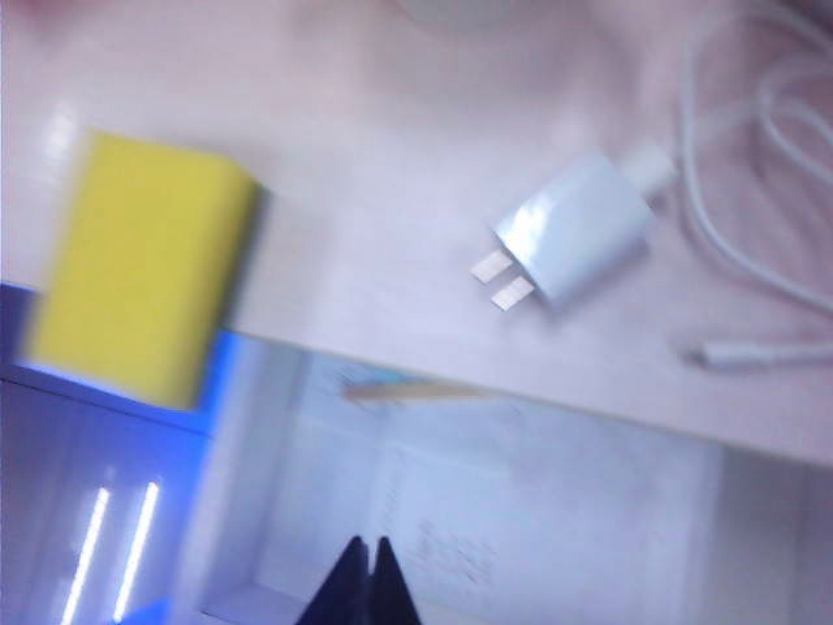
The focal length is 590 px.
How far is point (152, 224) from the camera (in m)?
0.221
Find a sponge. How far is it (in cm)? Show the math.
Position in the image: (125, 319)
Opposite edges: (105, 387), (177, 149)
Size in pixels = √((177 - 105)² + (387 - 149)²) = 249 px
Actual size ≈ 9.3 cm
Distance from the camera = focal length × actual size / size in pixels = 590 × 9.3 / 249 = 22.0 cm
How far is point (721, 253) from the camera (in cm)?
21.0
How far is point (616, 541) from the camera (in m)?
0.361
